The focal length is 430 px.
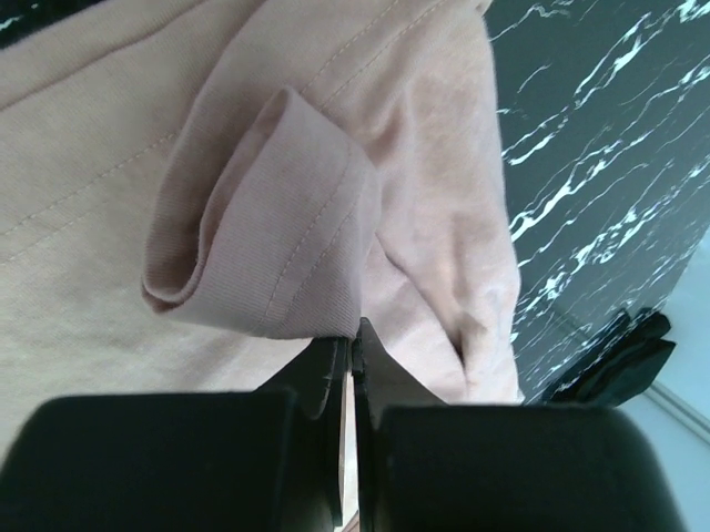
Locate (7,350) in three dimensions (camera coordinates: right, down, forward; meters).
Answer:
(-0.092, 0.021, 0.112)

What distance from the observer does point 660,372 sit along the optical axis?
76.4 centimetres

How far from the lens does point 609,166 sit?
253 mm

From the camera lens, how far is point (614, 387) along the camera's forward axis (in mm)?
653

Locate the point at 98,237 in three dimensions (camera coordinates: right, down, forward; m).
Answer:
(-0.066, -0.008, 0.109)

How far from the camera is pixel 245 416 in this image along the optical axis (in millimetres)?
33

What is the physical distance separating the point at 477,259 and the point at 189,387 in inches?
4.83

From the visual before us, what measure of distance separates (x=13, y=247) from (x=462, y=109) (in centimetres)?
12.6

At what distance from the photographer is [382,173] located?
0.464 feet

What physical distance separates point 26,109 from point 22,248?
0.110 ft

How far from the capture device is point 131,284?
12.2 cm

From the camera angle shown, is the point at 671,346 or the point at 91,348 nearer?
the point at 91,348

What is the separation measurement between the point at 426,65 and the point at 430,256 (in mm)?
79

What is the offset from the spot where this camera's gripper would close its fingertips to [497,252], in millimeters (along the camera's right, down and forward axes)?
(59, -27, 27)

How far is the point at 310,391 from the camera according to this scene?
0.08m

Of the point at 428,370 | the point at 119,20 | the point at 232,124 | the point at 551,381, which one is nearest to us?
the point at 119,20

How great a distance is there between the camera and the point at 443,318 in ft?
0.69

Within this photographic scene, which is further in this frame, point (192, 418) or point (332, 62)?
point (332, 62)

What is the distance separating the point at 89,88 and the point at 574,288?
35.6cm

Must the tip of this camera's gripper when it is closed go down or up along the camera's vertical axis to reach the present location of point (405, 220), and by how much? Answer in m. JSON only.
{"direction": "up", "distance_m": 0.038}

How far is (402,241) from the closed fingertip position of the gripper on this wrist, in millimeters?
41

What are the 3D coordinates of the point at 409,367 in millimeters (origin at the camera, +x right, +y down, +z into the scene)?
(26, 48, 212)

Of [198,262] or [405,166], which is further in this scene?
[405,166]

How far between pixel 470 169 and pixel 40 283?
5.17 inches

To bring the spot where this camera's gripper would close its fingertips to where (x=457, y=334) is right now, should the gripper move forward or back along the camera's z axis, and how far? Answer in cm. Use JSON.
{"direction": "forward", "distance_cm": 7.3}

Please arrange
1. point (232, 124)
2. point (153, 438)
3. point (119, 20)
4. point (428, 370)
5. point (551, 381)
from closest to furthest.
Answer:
point (153, 438) < point (119, 20) < point (232, 124) < point (428, 370) < point (551, 381)

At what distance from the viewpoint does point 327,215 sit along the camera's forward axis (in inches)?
4.88
